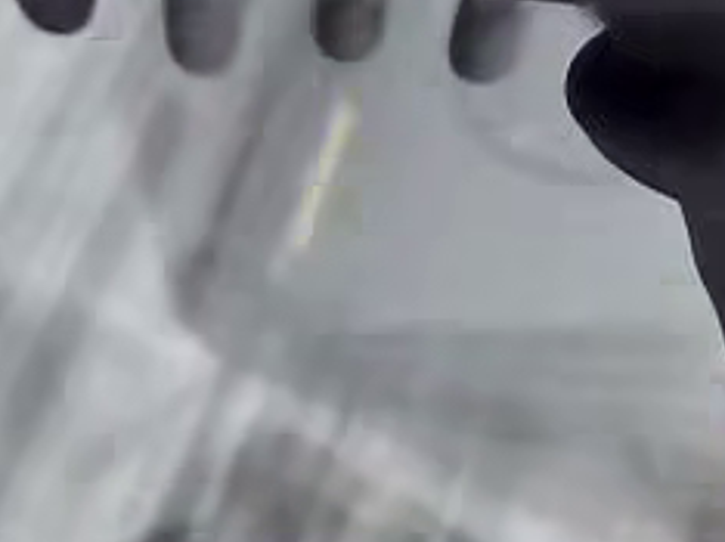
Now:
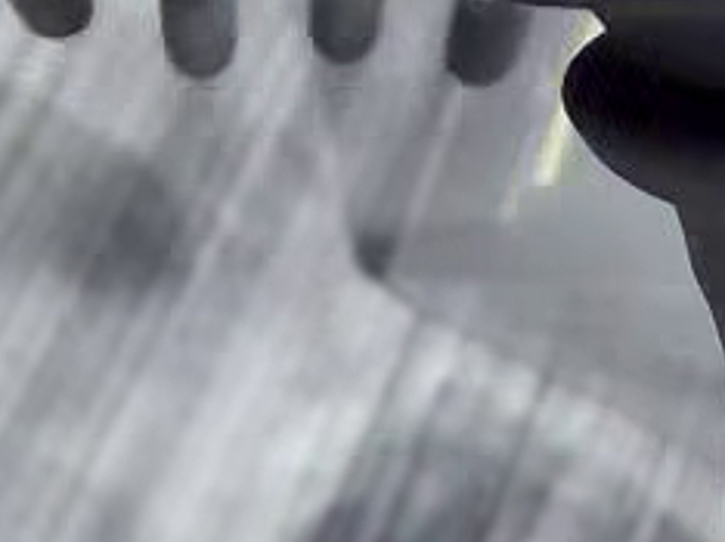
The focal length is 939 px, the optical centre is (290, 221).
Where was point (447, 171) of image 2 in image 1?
[245, 236]
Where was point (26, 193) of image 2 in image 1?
out of view
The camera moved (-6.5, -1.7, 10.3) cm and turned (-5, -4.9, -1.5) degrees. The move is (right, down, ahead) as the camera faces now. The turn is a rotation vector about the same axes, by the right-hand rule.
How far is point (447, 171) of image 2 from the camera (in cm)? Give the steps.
In image 1: (245, 236)
Lens distortion: small
With the camera's turn undone = (245, 236) rotated by (5, 4.9, 1.5) degrees = (326, 154)
Shift in x = 326 - 447 = -121 px
Pixels from centre = 326 - 290 = 36 px
Depth = (focal length × move right - pixels from centre × move ahead) / shift = (939 × (-6.5) - 36 × 10.3) / (-121) = (-6103.5 - 370.8) / (-121) = -6474.3 / (-121) = 53.5 cm
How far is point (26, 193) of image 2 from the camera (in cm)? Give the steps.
In image 1: out of view, so can't triangulate
Estimated depth ≈ 49.5 cm
